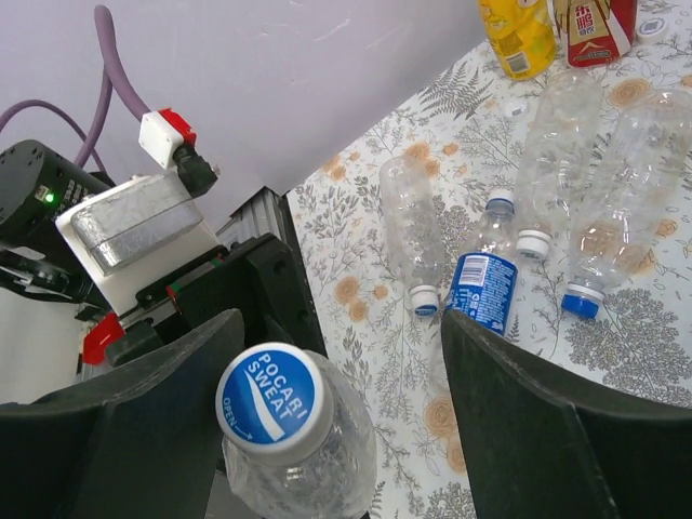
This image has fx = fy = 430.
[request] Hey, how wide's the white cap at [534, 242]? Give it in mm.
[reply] 31
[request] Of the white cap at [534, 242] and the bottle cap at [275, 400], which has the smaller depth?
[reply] bottle cap
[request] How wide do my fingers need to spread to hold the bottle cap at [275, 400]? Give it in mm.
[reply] 27
